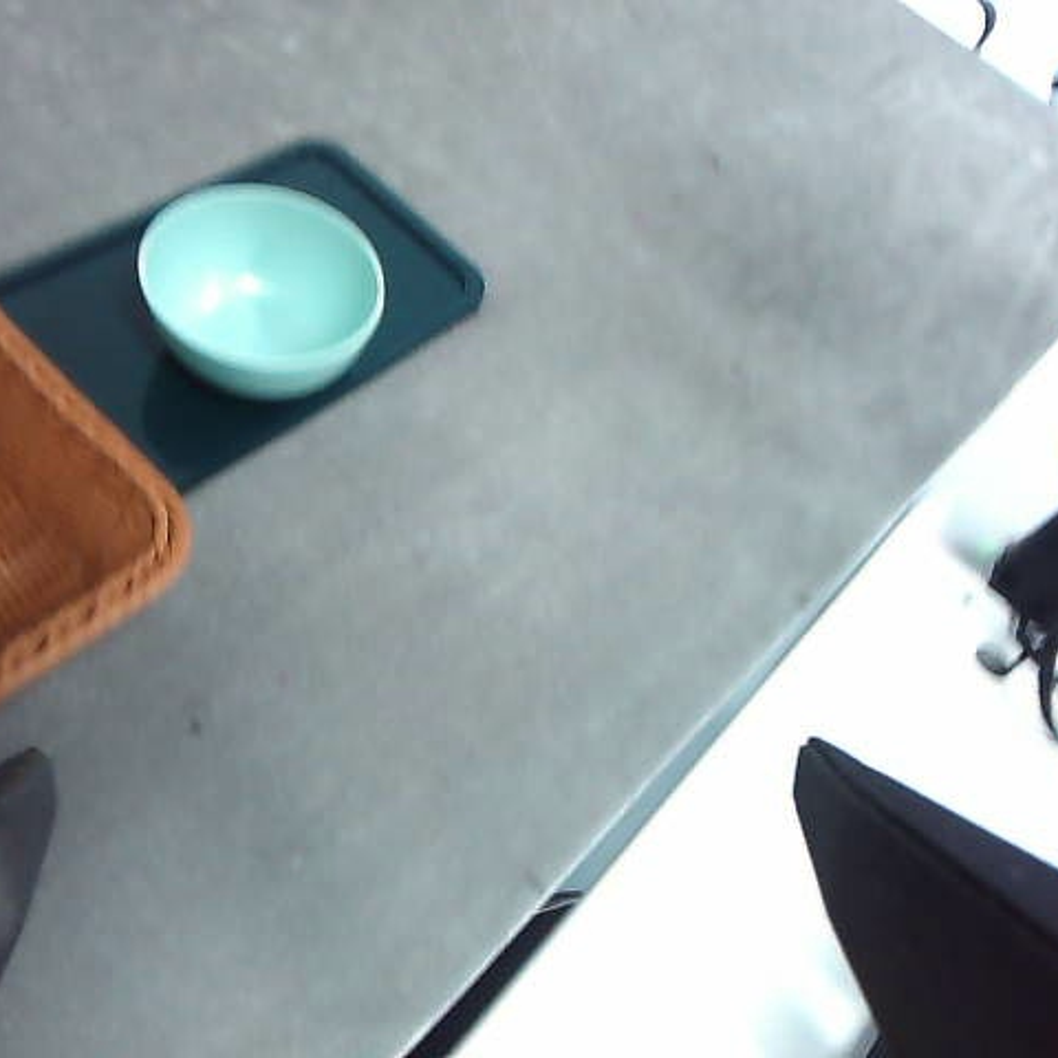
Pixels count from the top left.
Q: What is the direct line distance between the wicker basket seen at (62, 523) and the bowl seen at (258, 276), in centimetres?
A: My estimate is 18.6 centimetres.
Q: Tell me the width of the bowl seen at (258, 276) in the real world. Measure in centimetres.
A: 11.8 centimetres, roughly.
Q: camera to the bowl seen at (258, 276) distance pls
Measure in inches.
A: The depth is 21.7 inches.
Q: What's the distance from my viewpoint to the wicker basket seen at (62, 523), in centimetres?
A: It's 44.8 centimetres away.
